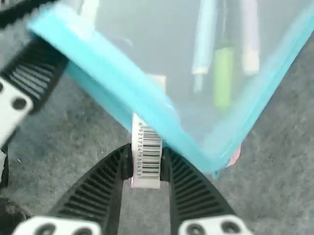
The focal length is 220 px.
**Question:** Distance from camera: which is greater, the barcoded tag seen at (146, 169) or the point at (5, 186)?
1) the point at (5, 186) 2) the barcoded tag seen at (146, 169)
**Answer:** 1) the point at (5, 186)

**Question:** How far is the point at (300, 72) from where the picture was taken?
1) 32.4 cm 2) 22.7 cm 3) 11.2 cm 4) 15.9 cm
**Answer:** 2) 22.7 cm

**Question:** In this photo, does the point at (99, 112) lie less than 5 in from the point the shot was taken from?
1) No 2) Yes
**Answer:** 1) No

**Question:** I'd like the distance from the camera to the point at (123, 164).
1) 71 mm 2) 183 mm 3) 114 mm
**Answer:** 3) 114 mm

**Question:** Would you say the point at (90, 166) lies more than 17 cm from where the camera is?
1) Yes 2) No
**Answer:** 1) Yes

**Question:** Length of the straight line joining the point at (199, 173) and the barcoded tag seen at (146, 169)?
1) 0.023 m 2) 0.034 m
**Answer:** 2) 0.034 m

